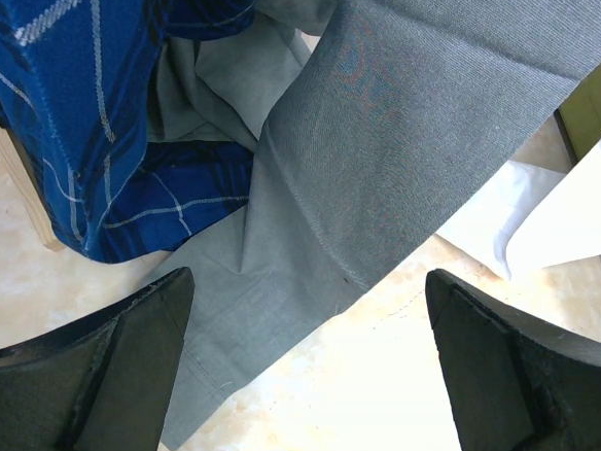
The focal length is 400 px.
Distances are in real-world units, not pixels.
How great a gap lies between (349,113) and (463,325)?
78 millimetres

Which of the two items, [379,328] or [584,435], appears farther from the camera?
[379,328]

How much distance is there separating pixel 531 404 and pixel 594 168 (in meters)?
0.397

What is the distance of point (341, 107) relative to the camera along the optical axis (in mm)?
141

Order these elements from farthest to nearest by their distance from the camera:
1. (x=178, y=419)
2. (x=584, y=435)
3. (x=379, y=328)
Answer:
(x=379, y=328)
(x=178, y=419)
(x=584, y=435)

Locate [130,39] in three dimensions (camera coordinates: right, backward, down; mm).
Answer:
(-47, -112, -52)

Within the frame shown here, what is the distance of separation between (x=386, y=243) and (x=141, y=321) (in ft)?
0.300

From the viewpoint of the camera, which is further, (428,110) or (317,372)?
(317,372)

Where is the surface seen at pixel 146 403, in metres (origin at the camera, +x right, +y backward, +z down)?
(-0.042, -0.110, 0.049)

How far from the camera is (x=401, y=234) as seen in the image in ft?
0.480

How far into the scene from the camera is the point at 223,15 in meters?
0.180

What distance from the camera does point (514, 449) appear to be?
8.4cm

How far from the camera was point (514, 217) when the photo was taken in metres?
0.405

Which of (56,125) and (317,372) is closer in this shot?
(56,125)

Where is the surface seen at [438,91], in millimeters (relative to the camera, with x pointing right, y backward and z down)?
(40, -115, -39)

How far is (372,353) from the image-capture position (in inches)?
13.40

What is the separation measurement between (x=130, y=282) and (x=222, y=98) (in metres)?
0.166

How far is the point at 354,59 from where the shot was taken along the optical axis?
12.6 cm

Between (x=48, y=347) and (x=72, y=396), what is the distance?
0.012 m

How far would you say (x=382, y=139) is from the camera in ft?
0.440

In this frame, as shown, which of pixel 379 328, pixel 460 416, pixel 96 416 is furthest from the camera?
pixel 379 328

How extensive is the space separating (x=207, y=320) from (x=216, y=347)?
2.2 cm

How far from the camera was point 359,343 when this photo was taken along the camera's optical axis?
1.118ft
